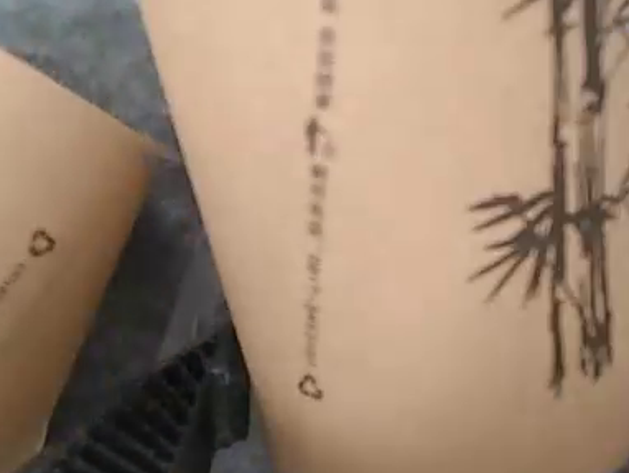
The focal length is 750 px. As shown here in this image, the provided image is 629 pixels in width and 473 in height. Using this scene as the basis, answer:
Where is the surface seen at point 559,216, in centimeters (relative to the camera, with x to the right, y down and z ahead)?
(2.8, -0.2, 8.7)

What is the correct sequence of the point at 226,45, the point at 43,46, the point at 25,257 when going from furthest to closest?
1. the point at 43,46
2. the point at 25,257
3. the point at 226,45

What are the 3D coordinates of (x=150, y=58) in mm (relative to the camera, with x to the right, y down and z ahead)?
(-32, -34, 142)

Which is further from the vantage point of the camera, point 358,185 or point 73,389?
point 73,389

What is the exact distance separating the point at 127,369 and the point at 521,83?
0.098 meters

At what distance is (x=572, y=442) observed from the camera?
101 mm

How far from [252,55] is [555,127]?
0.034 meters

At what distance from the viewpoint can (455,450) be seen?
9.6cm

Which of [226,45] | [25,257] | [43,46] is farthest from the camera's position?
[43,46]

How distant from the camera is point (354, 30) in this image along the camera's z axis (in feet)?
0.239

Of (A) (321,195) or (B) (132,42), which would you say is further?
(B) (132,42)

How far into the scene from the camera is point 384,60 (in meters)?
0.076

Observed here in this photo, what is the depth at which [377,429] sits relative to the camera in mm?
93

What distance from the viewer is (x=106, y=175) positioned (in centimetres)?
10.8

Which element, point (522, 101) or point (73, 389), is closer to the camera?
point (522, 101)

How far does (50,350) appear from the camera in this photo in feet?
0.362

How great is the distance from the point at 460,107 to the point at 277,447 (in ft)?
0.178

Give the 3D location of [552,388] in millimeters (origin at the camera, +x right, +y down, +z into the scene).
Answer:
(30, 19, 96)

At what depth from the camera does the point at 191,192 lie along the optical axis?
0.145 meters

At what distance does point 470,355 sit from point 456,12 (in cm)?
4.0

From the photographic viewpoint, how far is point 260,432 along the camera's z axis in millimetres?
148

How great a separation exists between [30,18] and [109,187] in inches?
2.09
